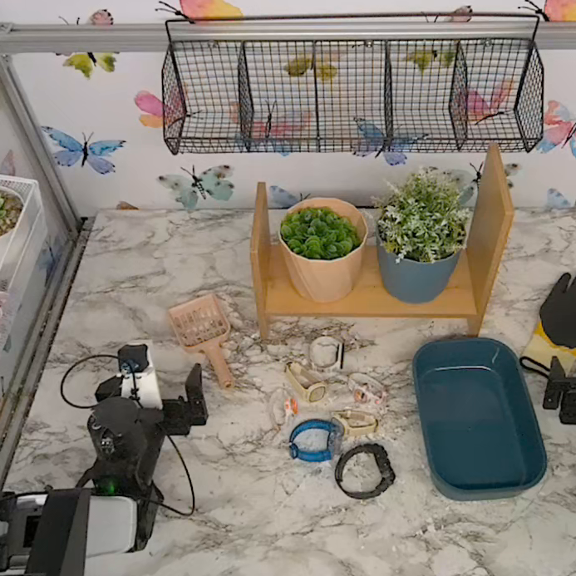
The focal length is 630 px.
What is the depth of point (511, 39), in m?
0.939
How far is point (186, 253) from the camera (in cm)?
118.3
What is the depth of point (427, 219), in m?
0.906
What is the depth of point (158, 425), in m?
0.797
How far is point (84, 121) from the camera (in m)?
1.090
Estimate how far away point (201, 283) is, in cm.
113.3
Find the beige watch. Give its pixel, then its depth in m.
(317, 391), 0.974 m
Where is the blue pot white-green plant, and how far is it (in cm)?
(423, 217), 90.2 cm
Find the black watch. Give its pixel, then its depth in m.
(387, 479), 0.871 m
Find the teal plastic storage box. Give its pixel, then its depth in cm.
(482, 431), 93.7 cm
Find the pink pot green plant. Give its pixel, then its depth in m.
(322, 240), 0.932 m
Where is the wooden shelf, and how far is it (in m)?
(271, 299), 1.012 m
